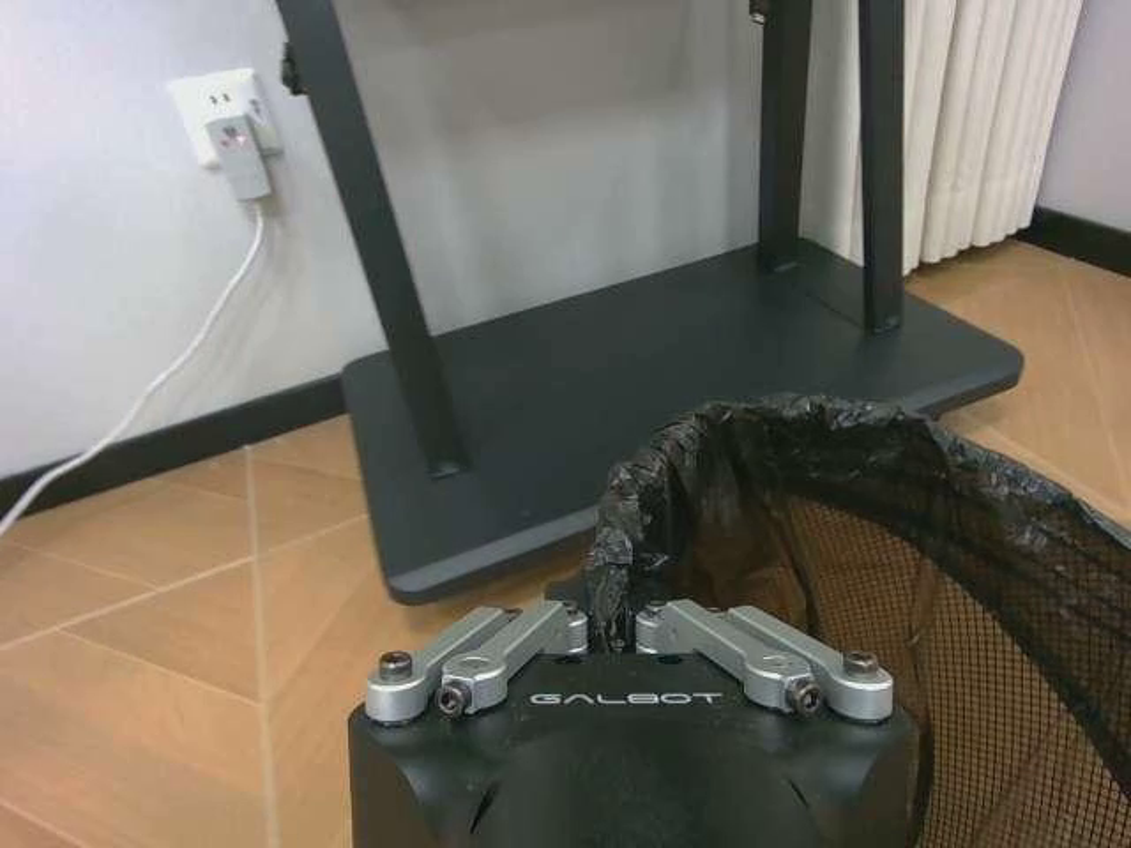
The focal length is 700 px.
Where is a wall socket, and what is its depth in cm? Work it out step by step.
Position in the image: (205, 98)
Opposite edges: (188, 130), (264, 102)
Apparent span = sqrt((264 - 188)^2 + (130 - 102)^2) = 81 px
Actual span: about 8.5 cm
Depth = focal length * actual span / apparent span = 700 * 8.5 / 81 = 73.5 cm
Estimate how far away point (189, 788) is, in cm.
56.0
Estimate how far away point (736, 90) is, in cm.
95.2
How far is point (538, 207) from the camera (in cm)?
93.5
